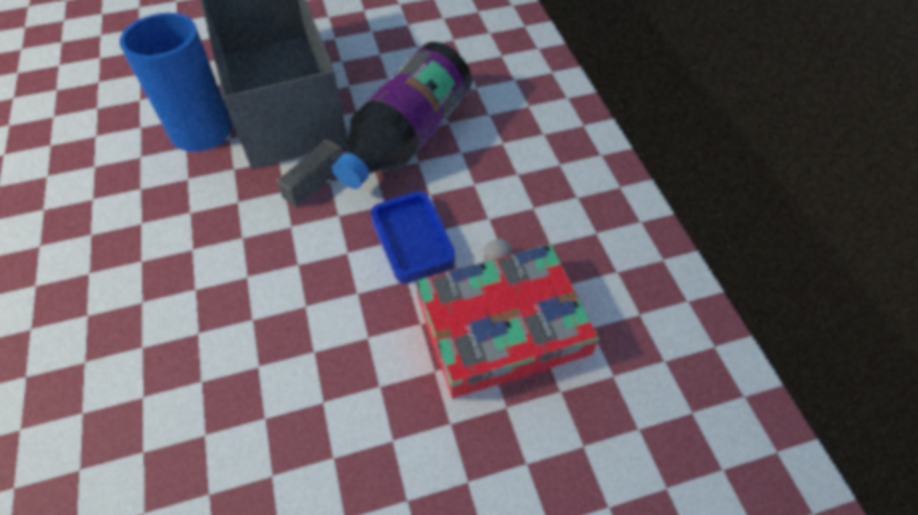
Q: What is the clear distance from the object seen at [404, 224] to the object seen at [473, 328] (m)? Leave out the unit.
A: 0.017
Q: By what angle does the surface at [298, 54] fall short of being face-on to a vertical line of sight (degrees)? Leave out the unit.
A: 0
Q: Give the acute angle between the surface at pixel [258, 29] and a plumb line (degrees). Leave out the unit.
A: 0
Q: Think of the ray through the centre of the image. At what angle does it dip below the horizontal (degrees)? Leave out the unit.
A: 55
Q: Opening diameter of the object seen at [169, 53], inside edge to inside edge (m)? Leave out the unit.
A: 0.056
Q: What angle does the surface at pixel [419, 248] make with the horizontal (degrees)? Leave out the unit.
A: 0
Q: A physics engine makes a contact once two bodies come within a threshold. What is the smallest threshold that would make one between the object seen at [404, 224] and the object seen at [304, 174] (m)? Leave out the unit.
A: 0.062
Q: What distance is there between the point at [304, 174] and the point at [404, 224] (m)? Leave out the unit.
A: 0.101
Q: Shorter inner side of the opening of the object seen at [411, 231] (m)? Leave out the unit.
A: 0.044
